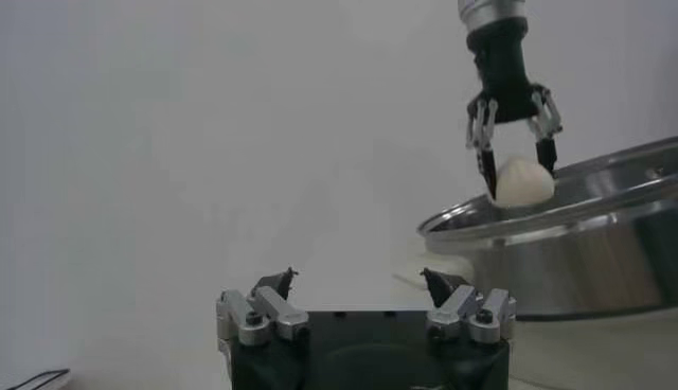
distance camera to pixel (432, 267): 303 mm
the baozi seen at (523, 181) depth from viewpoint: 367 mm
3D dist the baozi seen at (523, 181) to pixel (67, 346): 719 mm
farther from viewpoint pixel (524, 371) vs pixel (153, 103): pixel (153, 103)
